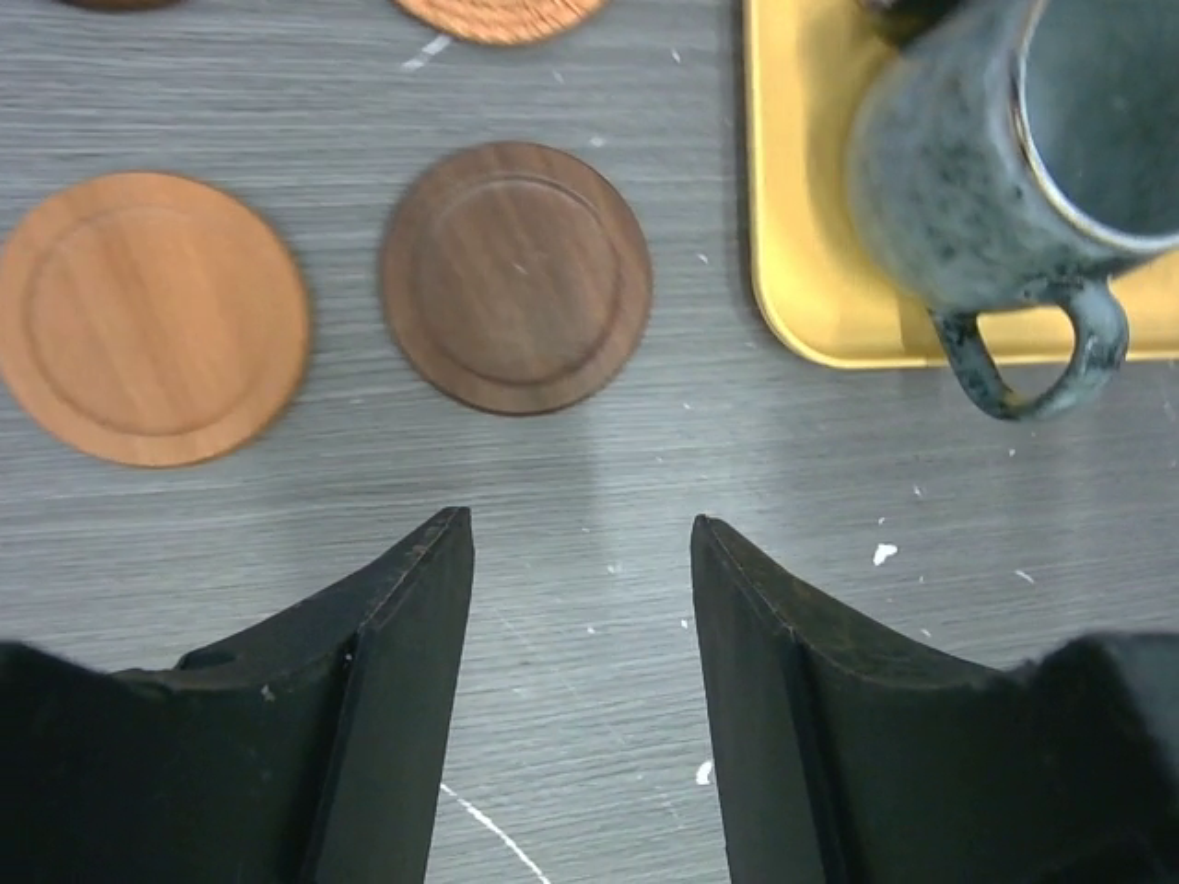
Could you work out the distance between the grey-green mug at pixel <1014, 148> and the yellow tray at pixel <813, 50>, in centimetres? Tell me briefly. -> Around 10.6 centimetres.
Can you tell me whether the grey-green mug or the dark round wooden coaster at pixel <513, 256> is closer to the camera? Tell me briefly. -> The grey-green mug is closer.
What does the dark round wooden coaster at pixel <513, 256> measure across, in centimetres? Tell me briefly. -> Approximately 8.8 centimetres.
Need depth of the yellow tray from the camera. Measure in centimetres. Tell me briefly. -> Approximately 25.8 centimetres.
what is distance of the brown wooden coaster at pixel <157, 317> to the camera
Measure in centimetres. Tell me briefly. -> It's about 21.8 centimetres away.
